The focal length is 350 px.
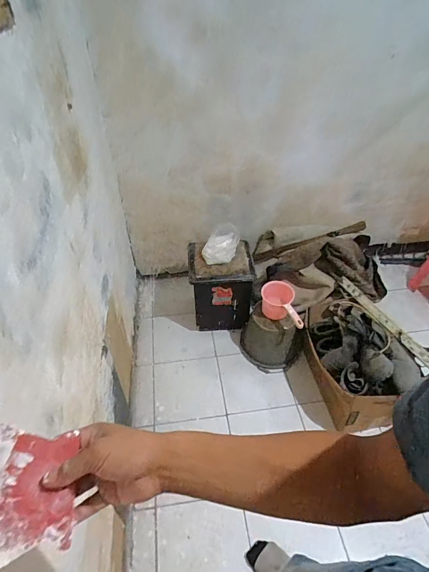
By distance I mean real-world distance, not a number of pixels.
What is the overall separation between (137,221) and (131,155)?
0.313 meters

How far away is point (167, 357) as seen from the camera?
1.665 meters

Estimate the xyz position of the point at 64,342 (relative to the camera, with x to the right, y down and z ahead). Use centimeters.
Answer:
(-33.4, 12.7, 79.2)

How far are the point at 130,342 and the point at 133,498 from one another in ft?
4.105

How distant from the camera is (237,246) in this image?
157.9 centimetres

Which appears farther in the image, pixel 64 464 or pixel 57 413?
pixel 57 413

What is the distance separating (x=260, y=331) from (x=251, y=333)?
0.052 meters

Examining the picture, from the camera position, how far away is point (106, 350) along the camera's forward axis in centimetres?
112.3

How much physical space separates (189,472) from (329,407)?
4.051 ft

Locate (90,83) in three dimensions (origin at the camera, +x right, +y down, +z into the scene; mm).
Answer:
(-452, -743, 1297)

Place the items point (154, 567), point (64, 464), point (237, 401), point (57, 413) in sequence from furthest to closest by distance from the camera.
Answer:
1. point (237, 401)
2. point (154, 567)
3. point (57, 413)
4. point (64, 464)

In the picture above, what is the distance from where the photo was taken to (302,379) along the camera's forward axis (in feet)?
5.005

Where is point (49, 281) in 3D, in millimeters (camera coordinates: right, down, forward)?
(-330, -10, 709)

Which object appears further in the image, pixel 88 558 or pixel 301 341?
pixel 301 341

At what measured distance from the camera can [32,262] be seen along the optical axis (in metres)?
0.641

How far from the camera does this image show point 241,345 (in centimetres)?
165.9

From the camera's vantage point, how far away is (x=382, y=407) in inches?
48.95

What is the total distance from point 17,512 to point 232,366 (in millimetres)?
1317

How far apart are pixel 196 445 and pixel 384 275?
6.029 ft

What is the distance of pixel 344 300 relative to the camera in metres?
1.504

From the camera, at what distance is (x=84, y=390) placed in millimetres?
869

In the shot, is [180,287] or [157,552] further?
[180,287]

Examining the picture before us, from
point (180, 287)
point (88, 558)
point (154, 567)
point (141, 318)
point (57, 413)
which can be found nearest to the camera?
point (57, 413)
